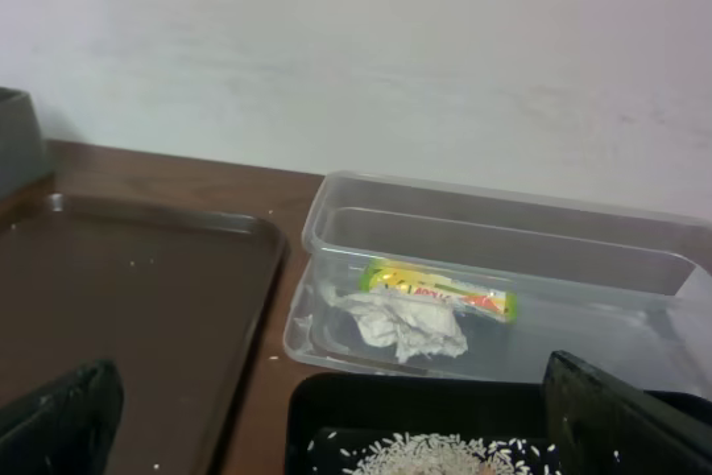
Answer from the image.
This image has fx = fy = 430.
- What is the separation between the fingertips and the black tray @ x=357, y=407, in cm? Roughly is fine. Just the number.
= 20
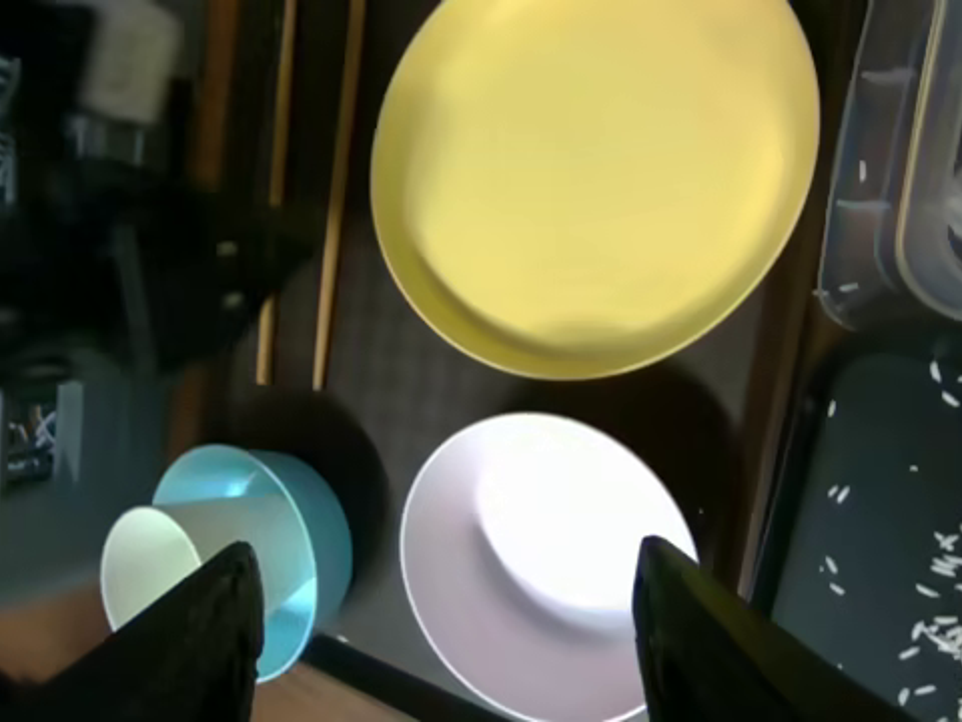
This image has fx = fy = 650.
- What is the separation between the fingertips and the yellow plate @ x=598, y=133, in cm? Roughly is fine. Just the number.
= 23
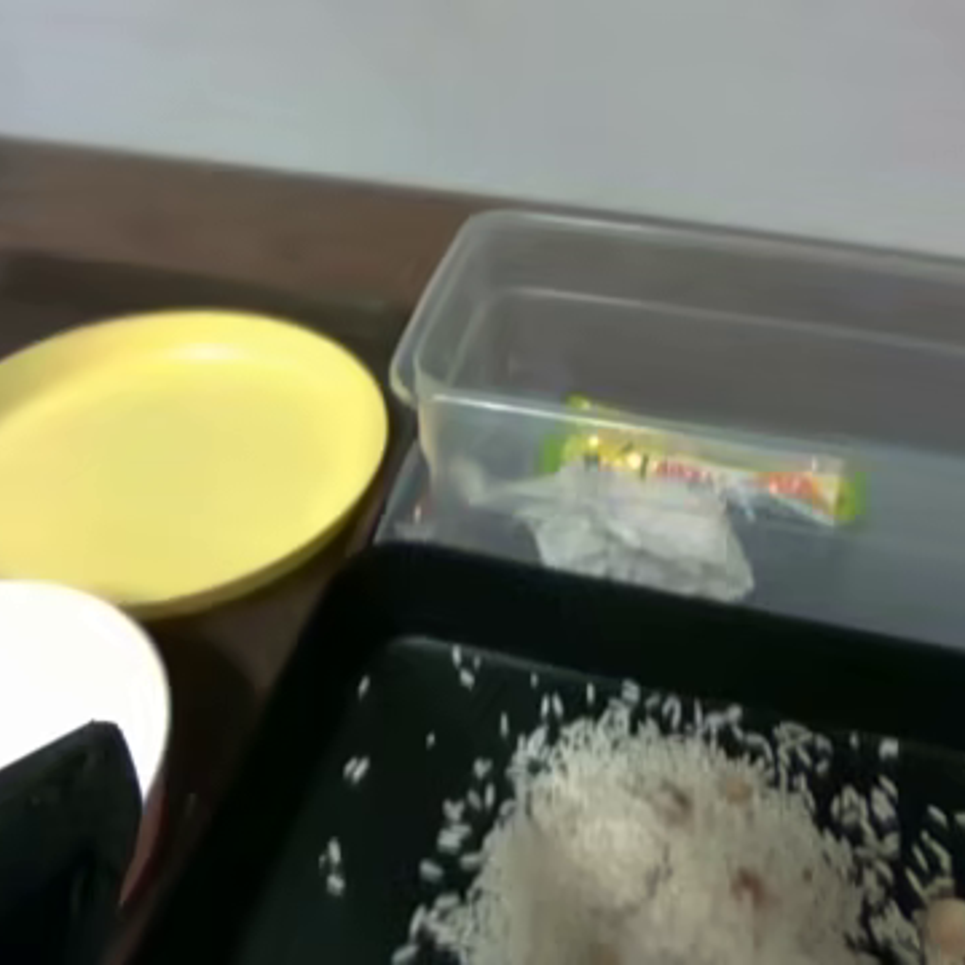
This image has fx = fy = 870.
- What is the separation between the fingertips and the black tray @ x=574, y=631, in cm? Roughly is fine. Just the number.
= 20
